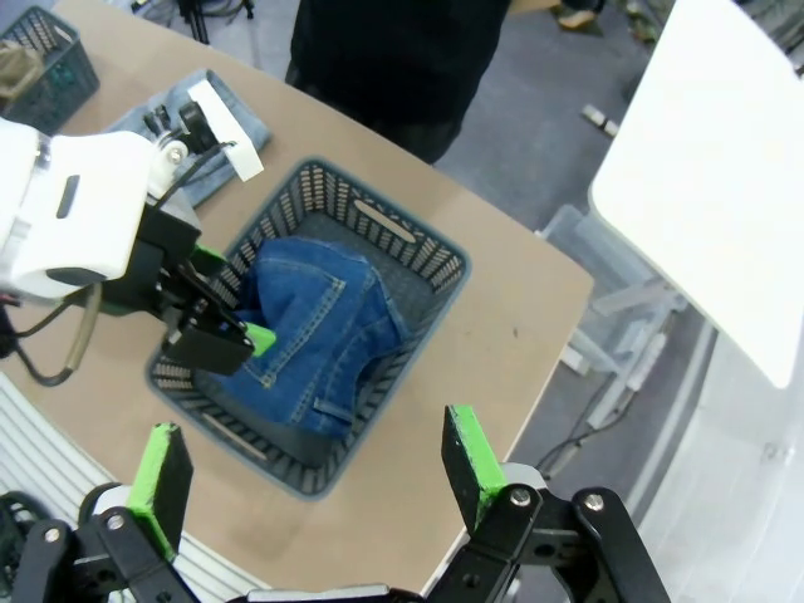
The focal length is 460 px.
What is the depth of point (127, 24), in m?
0.609
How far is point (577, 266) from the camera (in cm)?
62.8
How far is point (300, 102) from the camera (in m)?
0.618
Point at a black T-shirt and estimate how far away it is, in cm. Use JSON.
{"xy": [400, 62], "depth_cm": 60.0}
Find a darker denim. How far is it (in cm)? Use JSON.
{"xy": [308, 289], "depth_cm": 42.5}
